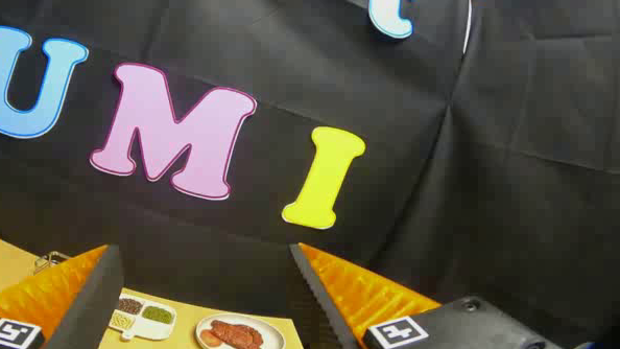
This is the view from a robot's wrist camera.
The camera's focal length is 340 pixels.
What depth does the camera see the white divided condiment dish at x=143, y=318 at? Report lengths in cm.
about 62.3 centimetres
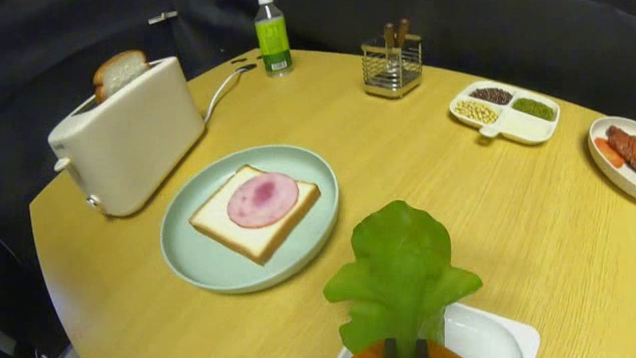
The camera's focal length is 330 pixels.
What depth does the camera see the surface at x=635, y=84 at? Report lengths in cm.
about 37.8 centimetres
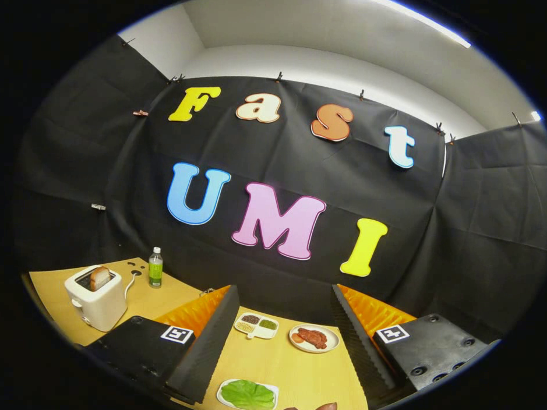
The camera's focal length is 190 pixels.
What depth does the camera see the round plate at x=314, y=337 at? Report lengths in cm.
about 53.3 centimetres
